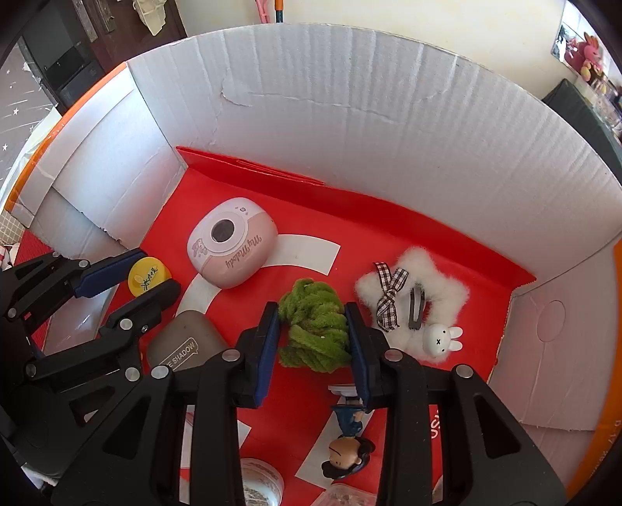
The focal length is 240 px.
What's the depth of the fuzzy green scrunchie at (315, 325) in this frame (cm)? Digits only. 10.0
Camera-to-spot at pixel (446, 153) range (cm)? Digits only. 7.6
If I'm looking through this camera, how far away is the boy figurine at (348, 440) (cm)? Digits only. 8.4
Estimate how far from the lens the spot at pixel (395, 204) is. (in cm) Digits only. 11.4
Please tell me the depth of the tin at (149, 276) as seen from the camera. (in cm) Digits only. 12.4
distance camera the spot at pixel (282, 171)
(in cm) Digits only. 13.1
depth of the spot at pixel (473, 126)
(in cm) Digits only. 6.1
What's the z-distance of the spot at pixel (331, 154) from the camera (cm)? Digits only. 10.7
